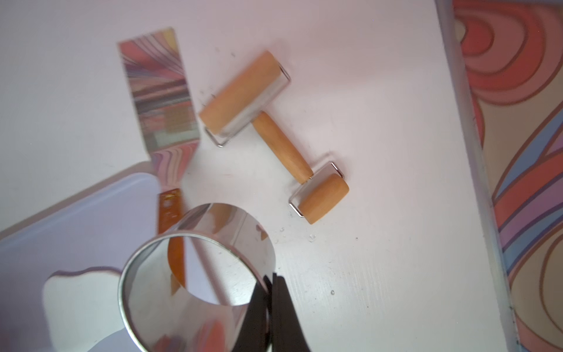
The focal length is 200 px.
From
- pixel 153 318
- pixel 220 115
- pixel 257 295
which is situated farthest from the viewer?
pixel 220 115

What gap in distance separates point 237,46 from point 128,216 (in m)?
0.25

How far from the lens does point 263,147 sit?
25.5 centimetres

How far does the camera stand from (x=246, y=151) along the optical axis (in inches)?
10.01

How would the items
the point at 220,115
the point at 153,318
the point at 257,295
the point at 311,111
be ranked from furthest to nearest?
the point at 311,111, the point at 220,115, the point at 153,318, the point at 257,295

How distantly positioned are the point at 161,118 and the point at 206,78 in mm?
75

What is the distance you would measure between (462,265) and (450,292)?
0.122 ft

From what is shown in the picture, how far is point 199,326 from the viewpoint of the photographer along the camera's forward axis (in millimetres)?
109

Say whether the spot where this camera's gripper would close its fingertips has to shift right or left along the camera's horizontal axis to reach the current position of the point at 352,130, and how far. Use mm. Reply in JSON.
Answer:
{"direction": "right", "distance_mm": 102}

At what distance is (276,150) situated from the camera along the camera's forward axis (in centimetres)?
23.4

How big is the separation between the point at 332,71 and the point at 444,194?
0.695 ft

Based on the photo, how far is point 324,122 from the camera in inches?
10.06

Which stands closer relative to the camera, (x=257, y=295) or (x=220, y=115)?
(x=257, y=295)

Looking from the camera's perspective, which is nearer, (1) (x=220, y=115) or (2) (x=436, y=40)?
(1) (x=220, y=115)

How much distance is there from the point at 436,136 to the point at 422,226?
11.1cm

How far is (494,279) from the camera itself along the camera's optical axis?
0.864 ft

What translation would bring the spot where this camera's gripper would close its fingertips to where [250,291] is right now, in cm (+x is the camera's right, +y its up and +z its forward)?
(-2.9, -8.9, 16.2)

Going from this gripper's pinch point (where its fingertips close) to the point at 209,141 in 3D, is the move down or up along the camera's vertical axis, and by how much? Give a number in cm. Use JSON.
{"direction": "up", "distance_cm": 9.2}

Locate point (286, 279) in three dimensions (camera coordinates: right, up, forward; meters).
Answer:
(0.018, -0.126, 0.257)

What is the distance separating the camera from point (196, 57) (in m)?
0.25

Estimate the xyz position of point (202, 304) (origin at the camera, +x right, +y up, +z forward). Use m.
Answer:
(-0.043, -0.074, 0.122)

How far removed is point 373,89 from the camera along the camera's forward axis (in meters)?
0.26

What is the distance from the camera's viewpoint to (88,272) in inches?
9.90

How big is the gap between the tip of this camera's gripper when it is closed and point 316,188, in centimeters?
15.6

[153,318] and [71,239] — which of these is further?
[71,239]

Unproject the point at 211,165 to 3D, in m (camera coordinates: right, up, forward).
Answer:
(-0.078, 0.013, 0.254)

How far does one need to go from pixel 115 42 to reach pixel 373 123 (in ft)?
1.13
